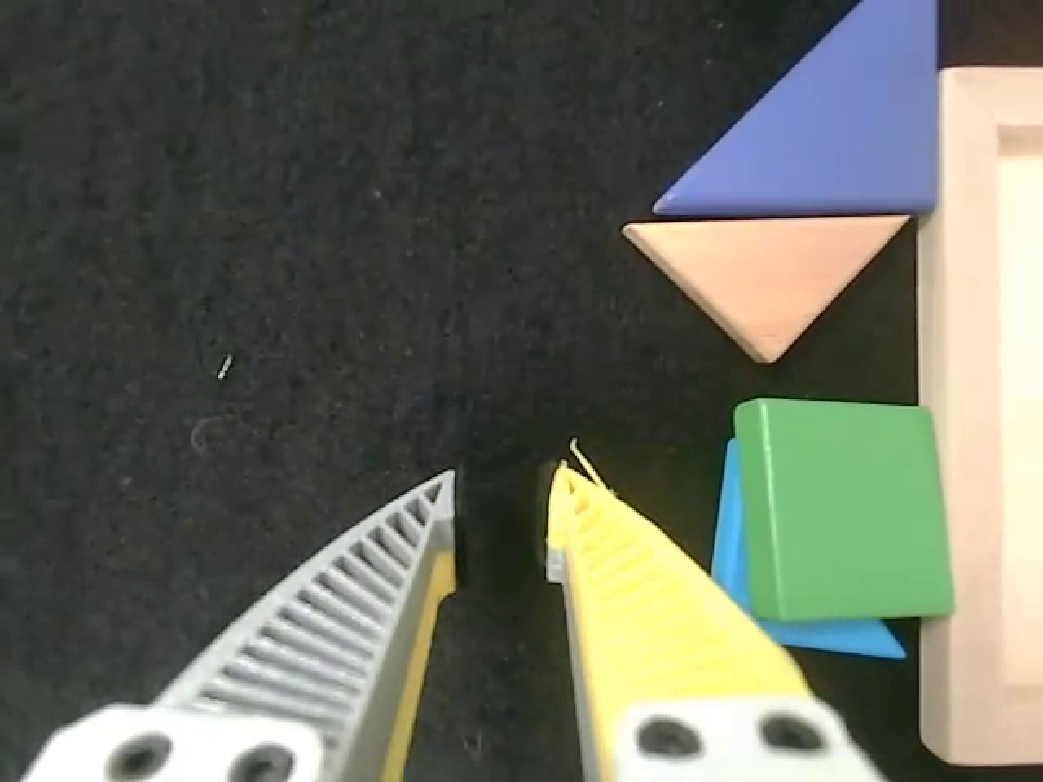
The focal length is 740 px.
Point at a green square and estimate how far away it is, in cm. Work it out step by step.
Location: (840, 507)
Edge pixels: (834, 403), (852, 619)
Size in the image = sqrt((852 - 834)**2 + (619 - 403)**2) = 217 px
Real size ~ 3.5 cm
Distance = focal length * real size / size in the image = 740 * 3.5 / 217 = 11.9 cm
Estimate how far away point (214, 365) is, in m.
0.13
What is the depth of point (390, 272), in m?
0.13
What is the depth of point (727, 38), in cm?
13.3
